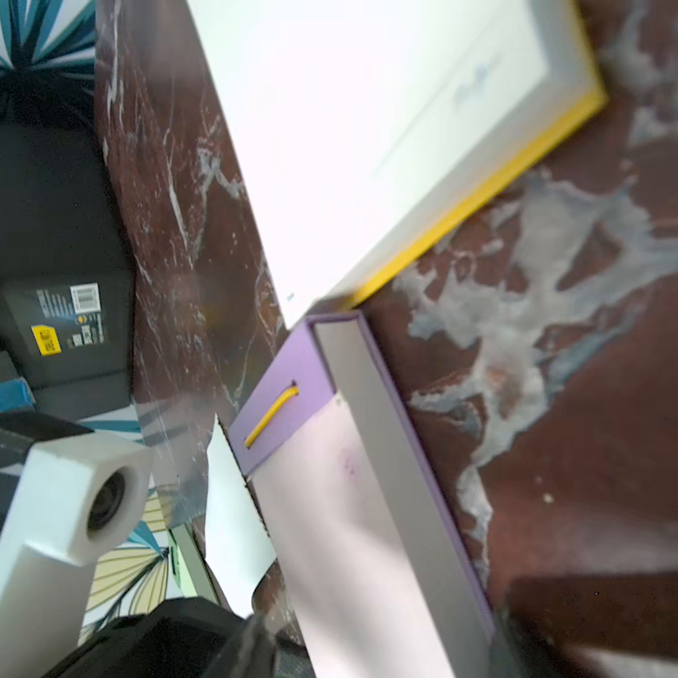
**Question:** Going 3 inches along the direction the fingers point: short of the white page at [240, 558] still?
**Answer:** Yep.

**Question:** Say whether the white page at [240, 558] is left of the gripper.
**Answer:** Yep.

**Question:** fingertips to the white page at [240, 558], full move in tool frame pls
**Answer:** 3.3 inches left, 4.6 inches down and 5.1 inches forward.

